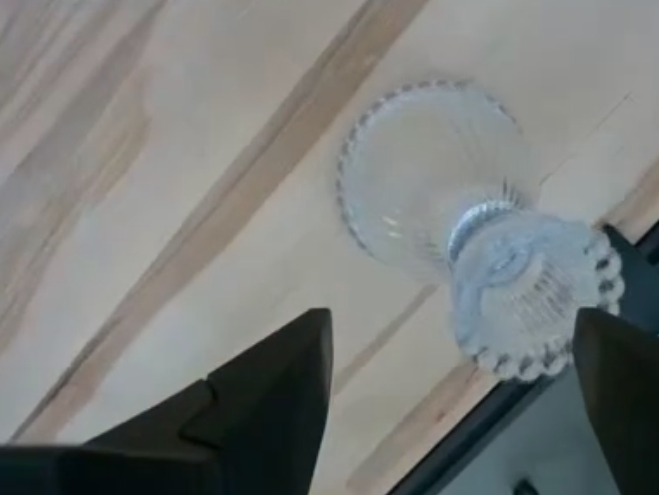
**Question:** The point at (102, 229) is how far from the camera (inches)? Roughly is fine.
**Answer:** 8in

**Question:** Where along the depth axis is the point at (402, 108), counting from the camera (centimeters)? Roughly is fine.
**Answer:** 19cm

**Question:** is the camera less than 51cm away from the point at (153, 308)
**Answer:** yes

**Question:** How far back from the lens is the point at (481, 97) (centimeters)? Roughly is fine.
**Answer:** 19cm

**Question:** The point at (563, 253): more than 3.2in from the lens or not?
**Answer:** yes

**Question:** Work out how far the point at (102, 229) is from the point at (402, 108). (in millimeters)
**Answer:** 108mm

